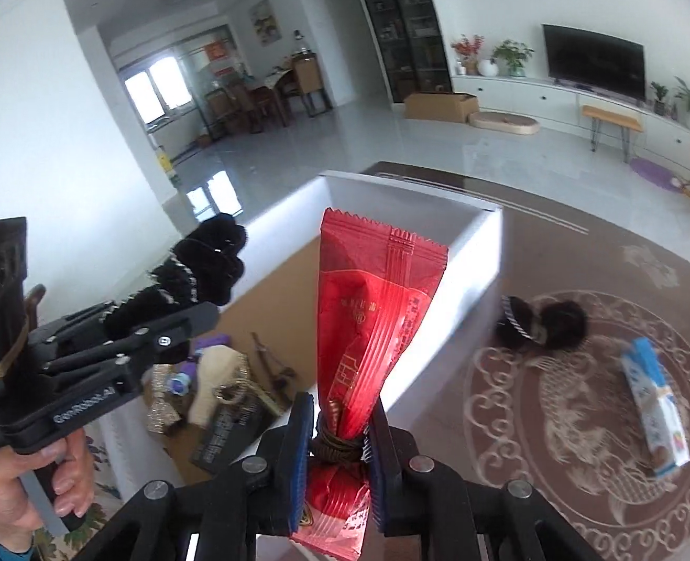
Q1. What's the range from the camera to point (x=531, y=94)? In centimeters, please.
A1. 203.4 cm

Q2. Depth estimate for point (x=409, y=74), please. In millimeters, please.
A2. 2826 mm

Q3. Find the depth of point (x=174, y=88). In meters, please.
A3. 4.050 m

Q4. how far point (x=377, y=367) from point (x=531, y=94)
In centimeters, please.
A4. 297.2 cm

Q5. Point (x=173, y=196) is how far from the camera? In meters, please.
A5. 2.983 m

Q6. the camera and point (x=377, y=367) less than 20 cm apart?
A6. yes

